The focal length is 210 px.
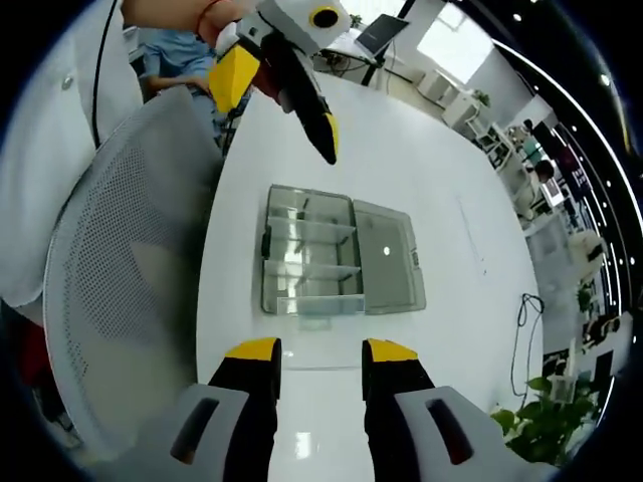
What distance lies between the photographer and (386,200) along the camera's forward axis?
0.389 meters

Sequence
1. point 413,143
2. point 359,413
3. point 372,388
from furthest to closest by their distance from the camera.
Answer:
point 413,143 → point 359,413 → point 372,388

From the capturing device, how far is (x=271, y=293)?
0.254 meters

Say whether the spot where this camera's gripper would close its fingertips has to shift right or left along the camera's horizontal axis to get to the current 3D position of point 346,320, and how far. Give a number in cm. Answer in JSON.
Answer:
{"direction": "right", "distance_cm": 2.8}

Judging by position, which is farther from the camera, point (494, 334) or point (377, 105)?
point (377, 105)

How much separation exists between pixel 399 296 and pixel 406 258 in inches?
2.59

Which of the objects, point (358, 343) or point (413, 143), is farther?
point (413, 143)

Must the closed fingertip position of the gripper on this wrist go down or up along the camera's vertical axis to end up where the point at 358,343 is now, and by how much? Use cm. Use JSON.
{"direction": "down", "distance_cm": 7.2}

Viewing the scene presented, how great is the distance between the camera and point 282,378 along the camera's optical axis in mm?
217

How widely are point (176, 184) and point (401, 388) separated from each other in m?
0.310

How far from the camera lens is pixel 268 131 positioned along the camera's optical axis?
0.371m

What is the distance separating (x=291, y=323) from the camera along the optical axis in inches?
9.80

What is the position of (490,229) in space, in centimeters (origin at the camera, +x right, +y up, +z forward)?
(53.5, 5.0, 51.8)

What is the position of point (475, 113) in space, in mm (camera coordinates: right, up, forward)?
(2544, 2178, 2315)

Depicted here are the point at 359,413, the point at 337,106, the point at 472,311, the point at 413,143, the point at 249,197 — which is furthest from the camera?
the point at 413,143

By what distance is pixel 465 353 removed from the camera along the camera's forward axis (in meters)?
0.309

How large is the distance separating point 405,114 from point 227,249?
743 mm

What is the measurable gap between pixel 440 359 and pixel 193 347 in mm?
383

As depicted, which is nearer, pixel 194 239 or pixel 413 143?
pixel 194 239

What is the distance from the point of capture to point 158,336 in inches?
6.33

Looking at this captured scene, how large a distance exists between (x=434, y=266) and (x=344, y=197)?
0.224 meters

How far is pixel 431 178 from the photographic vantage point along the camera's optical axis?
0.488m

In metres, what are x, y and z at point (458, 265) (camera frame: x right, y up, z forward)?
(0.295, -0.044, 0.391)

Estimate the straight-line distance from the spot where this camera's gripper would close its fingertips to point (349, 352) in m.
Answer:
0.156

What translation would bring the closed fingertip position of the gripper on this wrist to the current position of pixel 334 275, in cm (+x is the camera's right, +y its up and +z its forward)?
(1.1, 2.2, 14.9)

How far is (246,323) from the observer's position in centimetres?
23.1

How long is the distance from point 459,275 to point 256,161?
457 mm
